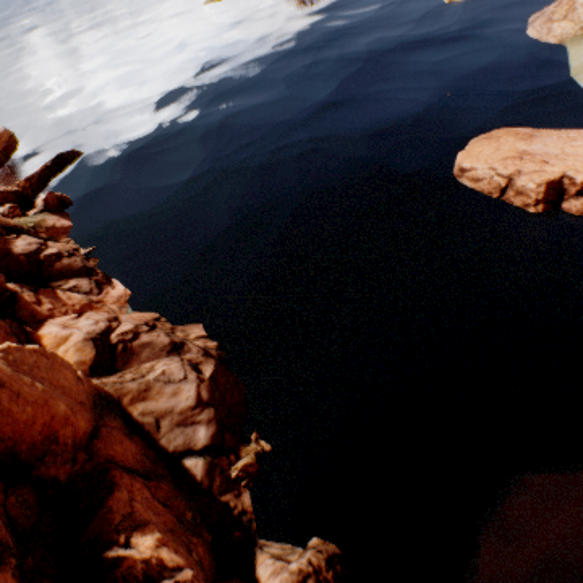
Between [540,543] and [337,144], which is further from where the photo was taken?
[337,144]

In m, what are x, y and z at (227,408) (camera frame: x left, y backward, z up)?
(1.24, -10.02, -2.10)

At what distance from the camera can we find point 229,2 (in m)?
42.9

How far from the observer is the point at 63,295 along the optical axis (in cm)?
1239

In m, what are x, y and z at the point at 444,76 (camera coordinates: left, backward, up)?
(-6.03, -20.09, 8.59)

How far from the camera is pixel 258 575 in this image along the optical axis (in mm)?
7770

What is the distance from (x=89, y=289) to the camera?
13.4 m

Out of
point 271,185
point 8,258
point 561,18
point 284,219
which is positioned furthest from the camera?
point 561,18

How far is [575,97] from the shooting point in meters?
16.6

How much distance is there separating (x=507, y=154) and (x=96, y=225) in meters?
12.9

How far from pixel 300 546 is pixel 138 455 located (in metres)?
2.78

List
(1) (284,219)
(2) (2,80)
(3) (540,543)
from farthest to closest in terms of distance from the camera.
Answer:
(2) (2,80) → (1) (284,219) → (3) (540,543)

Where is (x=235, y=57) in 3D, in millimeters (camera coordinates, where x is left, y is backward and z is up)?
(3332, -28966, 14015)

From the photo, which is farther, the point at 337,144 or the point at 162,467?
the point at 337,144

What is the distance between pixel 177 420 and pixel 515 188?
9.67 m

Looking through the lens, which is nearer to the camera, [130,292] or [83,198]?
[130,292]

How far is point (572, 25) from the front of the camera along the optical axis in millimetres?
20211

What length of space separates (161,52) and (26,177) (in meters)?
18.7

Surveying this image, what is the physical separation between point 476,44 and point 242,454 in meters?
20.4

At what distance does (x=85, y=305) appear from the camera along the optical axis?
12595 mm

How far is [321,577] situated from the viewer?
762cm

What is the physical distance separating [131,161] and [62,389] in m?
14.9

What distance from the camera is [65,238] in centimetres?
1672
